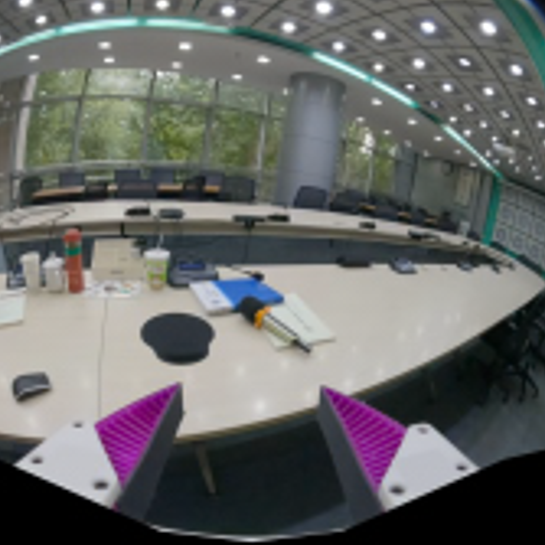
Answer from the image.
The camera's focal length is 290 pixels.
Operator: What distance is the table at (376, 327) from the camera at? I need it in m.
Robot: 1.00 m.
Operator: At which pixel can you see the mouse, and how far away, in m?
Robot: (31, 386), 0.40 m
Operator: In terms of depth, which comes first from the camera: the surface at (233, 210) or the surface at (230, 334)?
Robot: The surface at (230, 334).
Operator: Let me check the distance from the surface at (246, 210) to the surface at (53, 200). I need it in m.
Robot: 2.73 m.
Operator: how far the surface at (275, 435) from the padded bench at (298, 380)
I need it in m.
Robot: Padded bench not visible.
